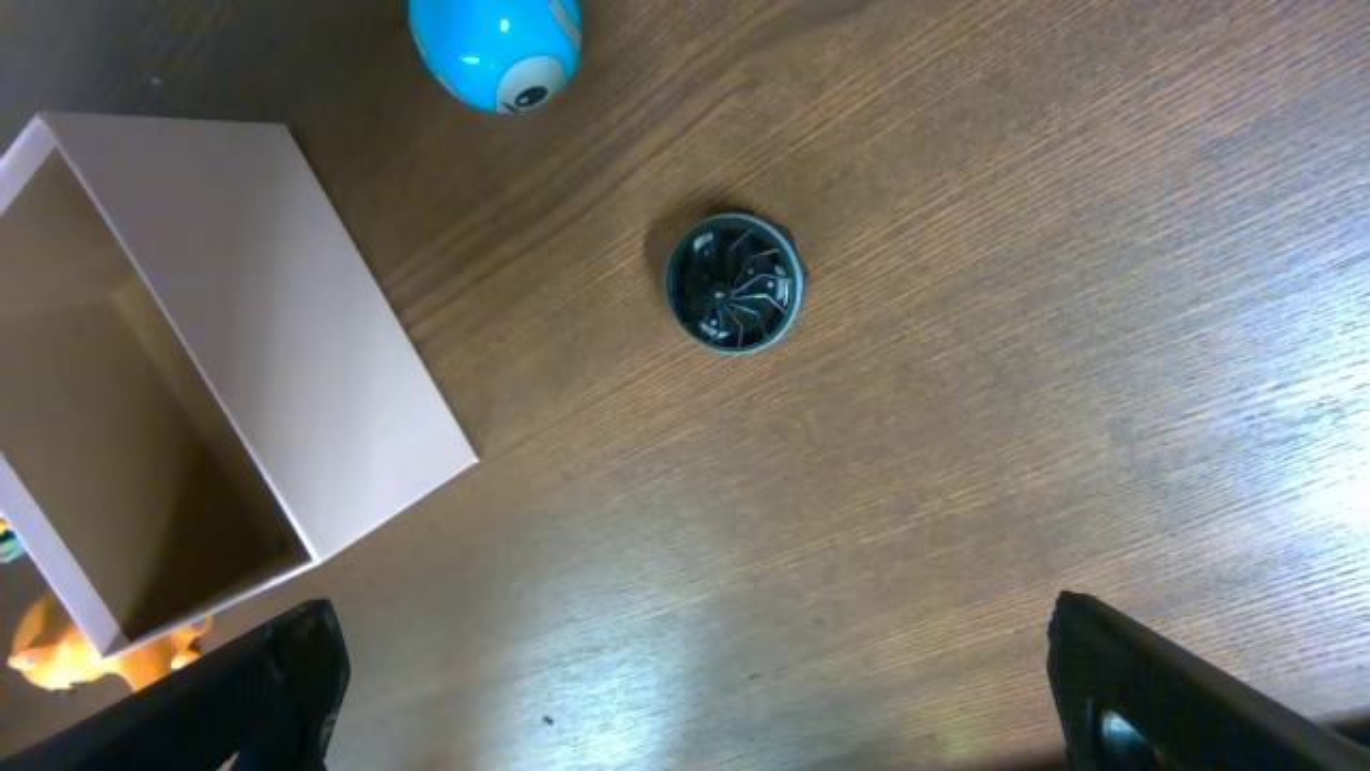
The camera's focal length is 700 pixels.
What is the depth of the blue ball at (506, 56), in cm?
24.1
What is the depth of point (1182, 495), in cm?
24.9
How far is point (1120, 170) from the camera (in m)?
0.226
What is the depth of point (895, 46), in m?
0.237
